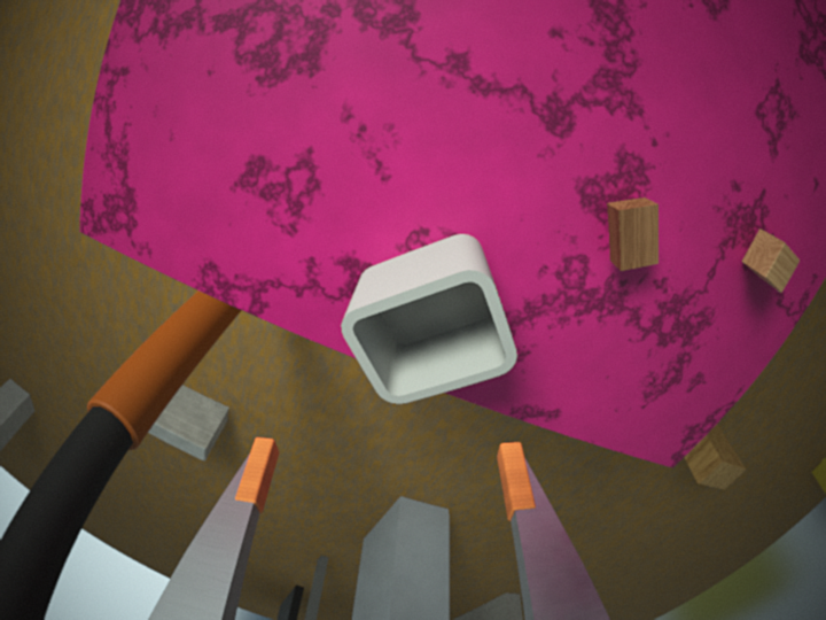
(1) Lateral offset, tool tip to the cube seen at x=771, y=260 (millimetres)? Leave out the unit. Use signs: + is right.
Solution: +308
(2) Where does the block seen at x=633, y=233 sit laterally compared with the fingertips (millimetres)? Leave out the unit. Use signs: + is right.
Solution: +164
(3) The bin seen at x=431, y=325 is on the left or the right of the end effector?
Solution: right
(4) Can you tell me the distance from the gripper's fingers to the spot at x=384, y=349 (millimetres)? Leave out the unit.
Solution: 141
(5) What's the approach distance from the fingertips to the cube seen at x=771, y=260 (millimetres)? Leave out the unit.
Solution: 122
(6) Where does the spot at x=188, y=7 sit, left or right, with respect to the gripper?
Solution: left
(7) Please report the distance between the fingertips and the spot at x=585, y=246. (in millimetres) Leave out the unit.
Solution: 212
